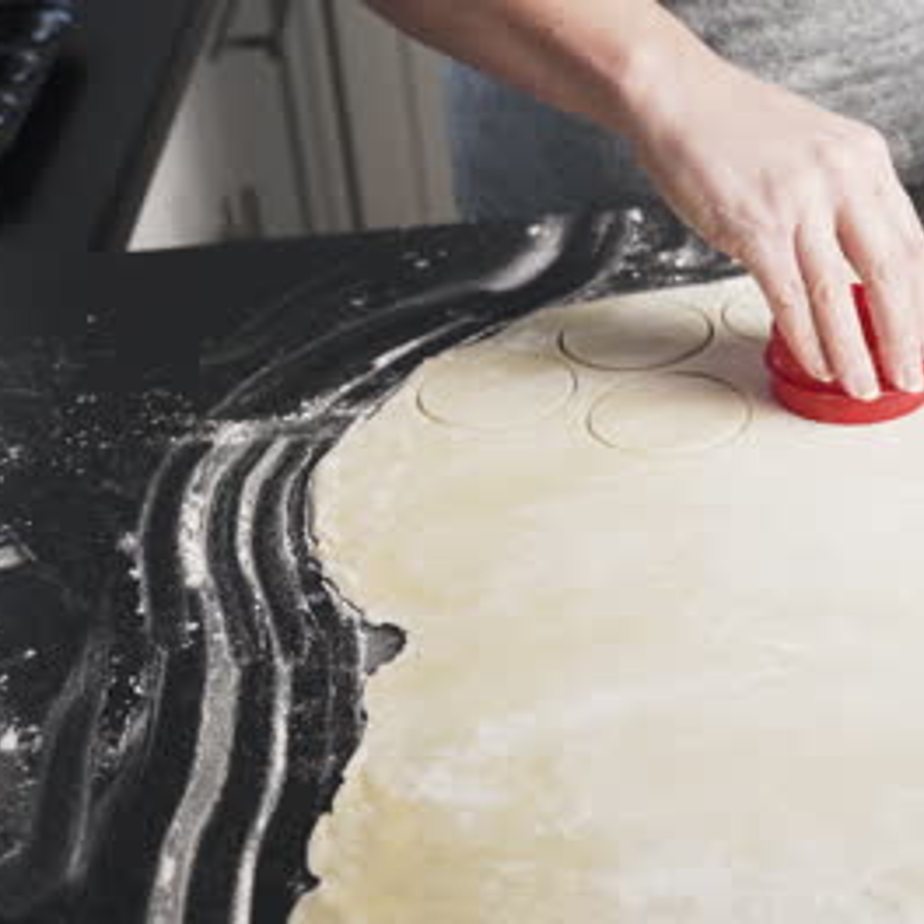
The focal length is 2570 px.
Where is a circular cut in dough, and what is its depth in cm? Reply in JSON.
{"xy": [670, 414], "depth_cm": 121.4}
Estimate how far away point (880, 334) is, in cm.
118.4
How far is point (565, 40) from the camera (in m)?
1.241
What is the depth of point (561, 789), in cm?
102.5
